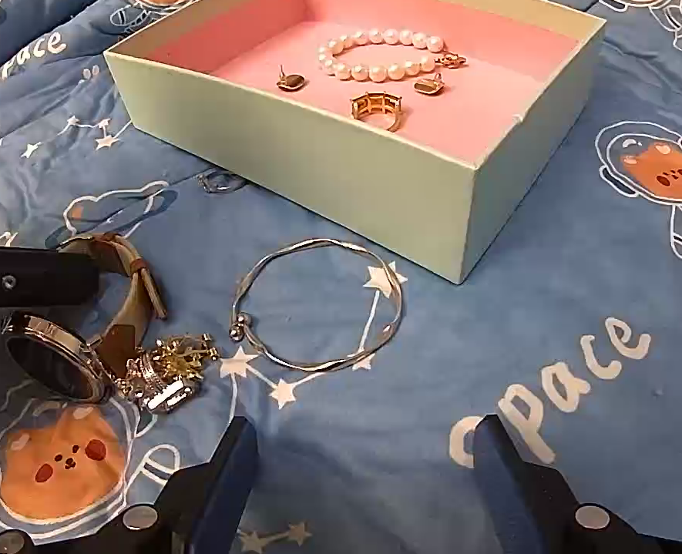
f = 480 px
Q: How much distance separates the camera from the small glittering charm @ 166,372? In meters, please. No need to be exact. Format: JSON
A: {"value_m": 0.14}
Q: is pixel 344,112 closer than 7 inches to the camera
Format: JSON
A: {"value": false}
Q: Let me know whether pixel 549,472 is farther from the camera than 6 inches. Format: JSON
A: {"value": false}
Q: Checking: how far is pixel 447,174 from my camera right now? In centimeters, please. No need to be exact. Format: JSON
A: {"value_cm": 12}
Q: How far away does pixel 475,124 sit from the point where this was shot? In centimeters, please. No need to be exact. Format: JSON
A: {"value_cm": 20}
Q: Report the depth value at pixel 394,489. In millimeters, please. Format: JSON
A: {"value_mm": 113}
